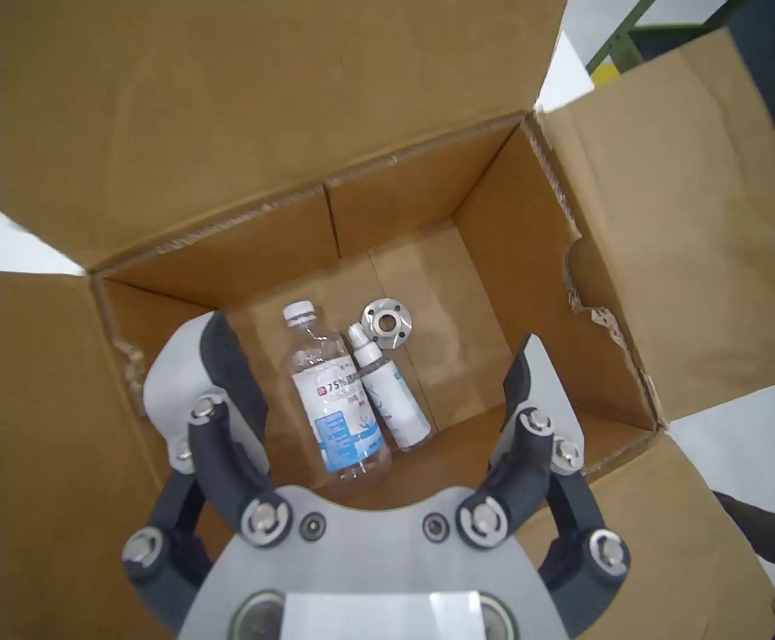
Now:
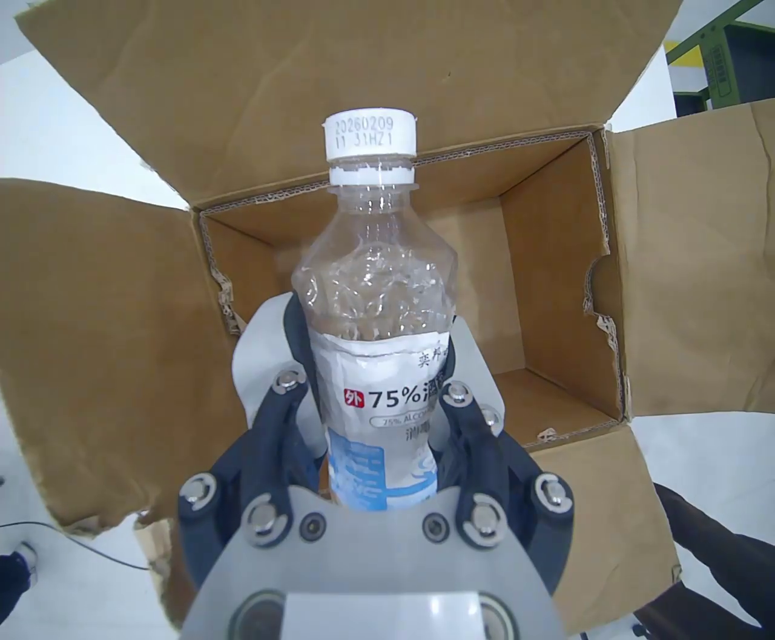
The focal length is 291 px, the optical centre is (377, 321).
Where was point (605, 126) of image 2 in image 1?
[536, 108]
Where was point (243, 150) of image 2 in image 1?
[125, 190]
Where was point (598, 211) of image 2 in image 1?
[555, 195]
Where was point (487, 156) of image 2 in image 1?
[418, 161]
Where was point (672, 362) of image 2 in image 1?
[692, 343]
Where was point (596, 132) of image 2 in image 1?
[527, 116]
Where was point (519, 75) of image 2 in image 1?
[423, 56]
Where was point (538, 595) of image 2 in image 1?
on the gripper
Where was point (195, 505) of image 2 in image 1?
on the gripper
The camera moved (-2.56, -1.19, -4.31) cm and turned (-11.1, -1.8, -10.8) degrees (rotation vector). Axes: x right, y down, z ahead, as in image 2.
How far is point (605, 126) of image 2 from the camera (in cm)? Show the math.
Match in image 1: (536, 108)
Lens distortion: too large to triangulate
Estimated depth ~ 19.8 cm
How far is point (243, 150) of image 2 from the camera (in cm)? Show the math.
Match in image 1: (125, 190)
Lens distortion: too large to triangulate
Estimated depth ~ 16.5 cm
